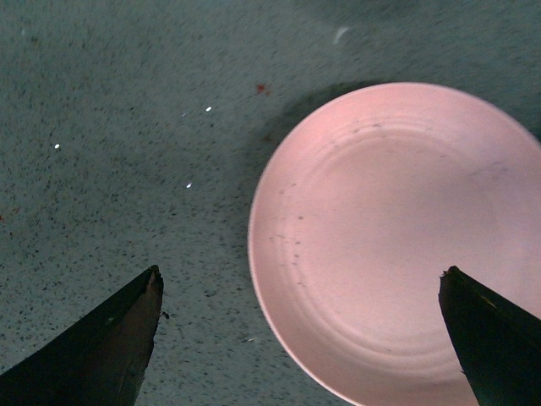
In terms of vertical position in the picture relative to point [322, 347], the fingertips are further up.
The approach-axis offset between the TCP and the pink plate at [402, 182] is 0.16 m.
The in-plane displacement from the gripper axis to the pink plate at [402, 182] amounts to 0.09 m right and 0.04 m down.
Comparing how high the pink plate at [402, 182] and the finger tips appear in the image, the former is higher.
